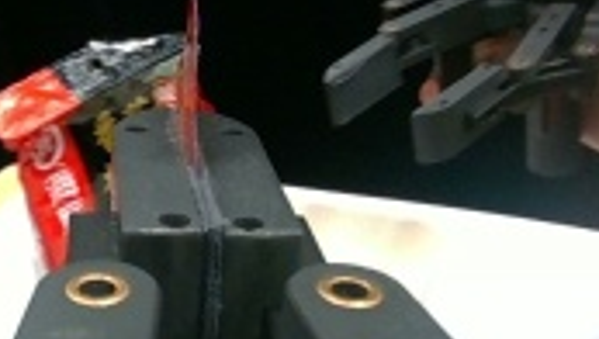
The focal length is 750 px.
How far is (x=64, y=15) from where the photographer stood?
1.554 m

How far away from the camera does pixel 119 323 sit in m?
0.069

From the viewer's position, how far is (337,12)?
1.322 meters

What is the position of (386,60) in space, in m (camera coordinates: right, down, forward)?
(0.036, -0.048, 0.351)

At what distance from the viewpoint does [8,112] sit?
392mm

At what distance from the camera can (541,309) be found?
55.8cm

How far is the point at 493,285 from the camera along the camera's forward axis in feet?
1.907

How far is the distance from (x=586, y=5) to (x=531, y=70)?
5.1 centimetres

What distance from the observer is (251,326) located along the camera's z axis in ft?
0.286

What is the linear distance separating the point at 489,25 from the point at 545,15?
3.4 centimetres

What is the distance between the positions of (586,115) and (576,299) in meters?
0.207

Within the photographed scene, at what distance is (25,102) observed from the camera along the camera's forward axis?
0.400 m

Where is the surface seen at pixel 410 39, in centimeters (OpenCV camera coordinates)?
(4.7, -5.8, 36.1)

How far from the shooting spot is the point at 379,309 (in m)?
0.076

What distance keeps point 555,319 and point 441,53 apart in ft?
0.857

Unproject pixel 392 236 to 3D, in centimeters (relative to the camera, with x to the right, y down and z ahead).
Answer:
(5.6, 4.3, 49.9)
